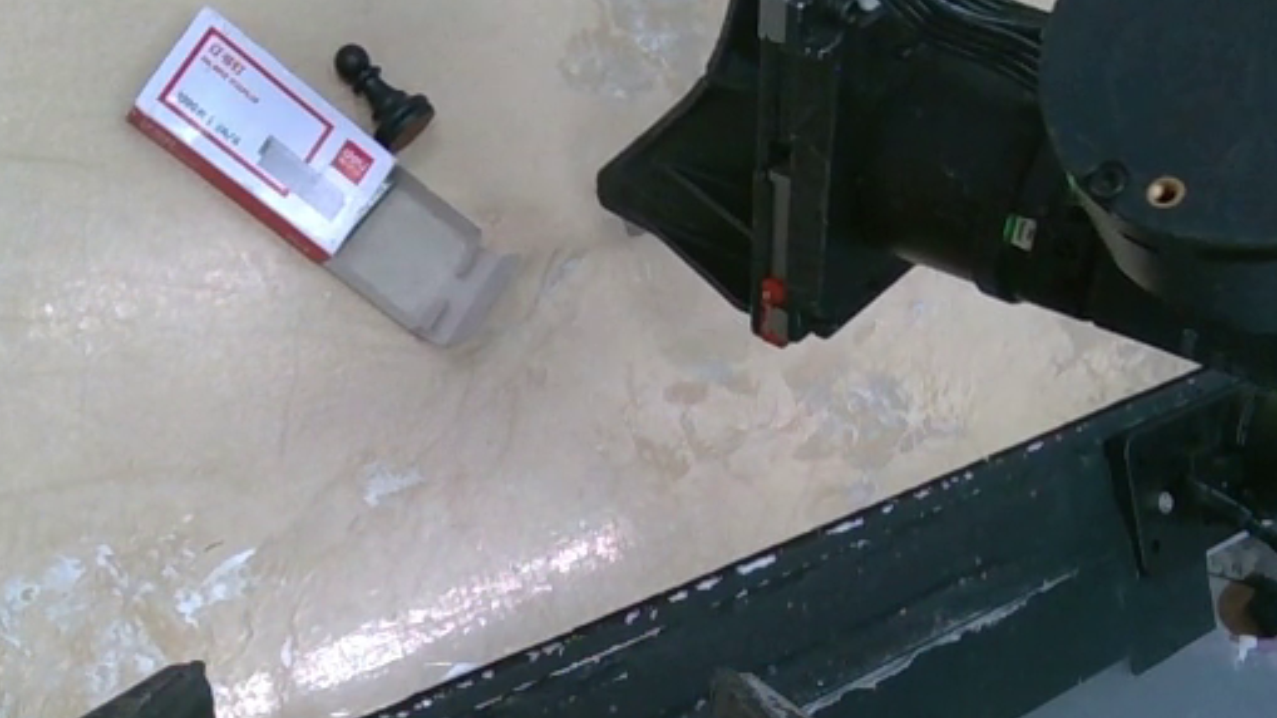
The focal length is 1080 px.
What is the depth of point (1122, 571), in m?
0.495
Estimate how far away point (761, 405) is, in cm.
40.8
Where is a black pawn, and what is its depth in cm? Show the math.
Position in the image: (402, 111)
Edges: (336, 52), (417, 134)
Apparent size = √((417 - 336)² + (134 - 52)²) = 115 px
Actual size ≈ 3.5 cm
Depth = focal length · actual size / apparent size = 1080 · 3.5 / 115 = 32.9 cm
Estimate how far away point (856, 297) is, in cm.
27.1
